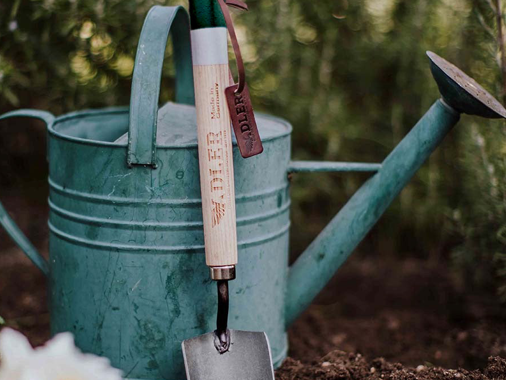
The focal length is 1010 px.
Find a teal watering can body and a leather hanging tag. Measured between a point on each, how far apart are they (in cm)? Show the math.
Teal watering can body: pixel (161, 224), depth ≈ 84.2 cm
Leather hanging tag: pixel (239, 88), depth ≈ 81.4 cm
Gap across the image ≈ 12.7 cm
Depth gap = 84.2 - 81.4 = 2.8 cm
Straight-line distance = √(gap across the image² + depth gap²) = √(12.7² + 2.8²) = 13.0 cm
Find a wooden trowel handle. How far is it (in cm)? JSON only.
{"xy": [212, 104], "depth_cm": 80.3}
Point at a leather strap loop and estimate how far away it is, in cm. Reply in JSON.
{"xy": [231, 28], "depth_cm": 79.1}
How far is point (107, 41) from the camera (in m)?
1.133
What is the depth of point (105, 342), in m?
0.875
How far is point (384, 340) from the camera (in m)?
1.092
